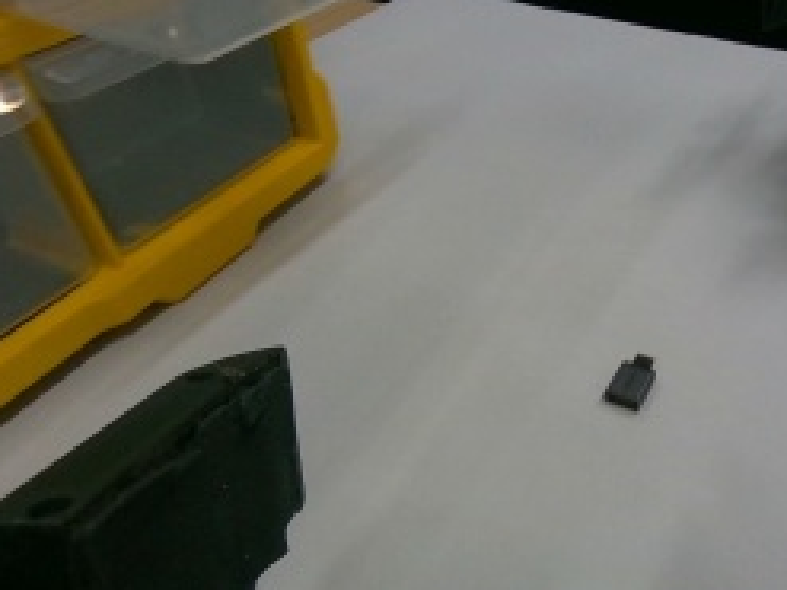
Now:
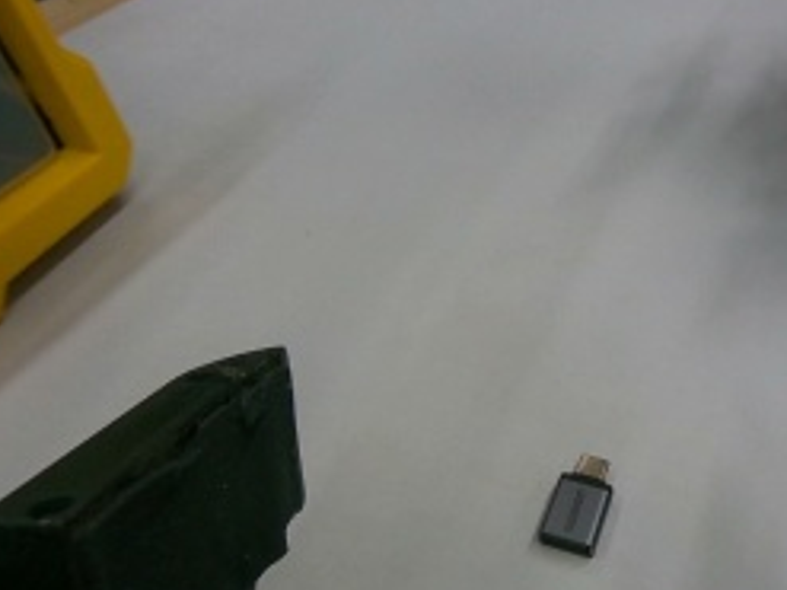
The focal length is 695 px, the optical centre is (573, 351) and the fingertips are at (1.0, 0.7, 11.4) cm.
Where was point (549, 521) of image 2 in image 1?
[612, 388]
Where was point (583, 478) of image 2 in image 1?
[637, 365]
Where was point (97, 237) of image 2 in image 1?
[308, 200]
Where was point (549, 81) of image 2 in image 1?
[633, 118]
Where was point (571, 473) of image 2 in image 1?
[630, 362]
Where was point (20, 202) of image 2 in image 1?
[271, 169]
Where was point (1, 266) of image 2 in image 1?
[257, 209]
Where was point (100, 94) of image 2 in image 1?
[328, 102]
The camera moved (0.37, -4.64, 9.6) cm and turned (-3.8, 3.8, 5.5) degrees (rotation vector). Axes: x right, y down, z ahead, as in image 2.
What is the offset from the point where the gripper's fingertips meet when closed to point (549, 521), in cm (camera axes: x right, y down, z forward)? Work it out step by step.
In image 1: (612, 388)
Lens distortion: small
Corrected for the turn = (612, 388) rotated by (3.8, -3.8, -5.5) degrees = (567, 340)
Disparity in y = 340 - 521 = -181 px
Pixels from centre = 340 - 351 = -11 px
Depth = (focal length · move down - pixels from centre · move ahead) / disparity = (695 · (-4.64) - (-11) · 9.6) / (-181) = (-3224.8 - (-105.6)) / (-181) = -3119.2 / (-181) = 17.2 cm
Right of the camera = (x - centre x) · depth / focal length = (549 - 573) · 17.2 / 695 = -0.6 cm
Down from the camera = (y - centre y) · depth / focal length = (521 - 351) · 17.2 / 695 = 4.2 cm
Offset = (right, down, depth) - fingertips = (-0.6, 4.2, 17.2) - (1.0, 0.7, 11.4) = (-1.6, 3.5, 5.8) cm
Would closing now pinch that exact spot? no
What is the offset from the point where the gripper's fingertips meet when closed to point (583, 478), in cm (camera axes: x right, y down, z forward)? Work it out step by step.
In image 1: (637, 365)
Lens distortion: small
Corrected for the turn = (637, 365) rotated by (3.8, -3.8, -5.5) degrees = (590, 315)
Disparity in y = 315 - 478 = -163 px
Pixels from centre = 315 - 351 = -36 px
Depth = (focal length · move down - pixels from centre · move ahead) / disparity = (695 · (-4.64) - (-36) · 9.6) / (-163) = (-3224.8 - (-345.6)) / (-163) = -2879.2 / (-163) = 17.7 cm
Right of the camera = (x - centre x) · depth / focal length = (583 - 573) · 17.7 / 695 = 0.3 cm
Down from the camera = (y - centre y) · depth / focal length = (478 - 351) · 17.7 / 695 = 3.2 cm
Offset = (right, down, depth) - fingertips = (0.3, 3.2, 17.7) - (1.0, 0.7, 11.4) = (-0.7, 2.5, 6.3) cm
Would closing now pinch that exact spot? no
